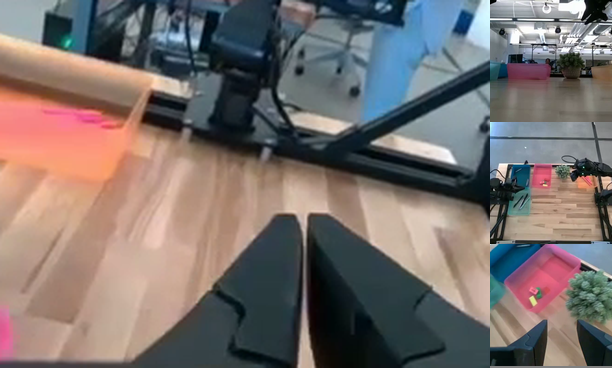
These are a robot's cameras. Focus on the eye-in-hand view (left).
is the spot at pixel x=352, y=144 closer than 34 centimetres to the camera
No.
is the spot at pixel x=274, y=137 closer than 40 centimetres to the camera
No.
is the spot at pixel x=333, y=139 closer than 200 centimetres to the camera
Yes.
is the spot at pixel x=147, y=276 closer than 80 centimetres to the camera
Yes.
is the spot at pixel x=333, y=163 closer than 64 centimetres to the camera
No.
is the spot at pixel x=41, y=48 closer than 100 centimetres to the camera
Yes.
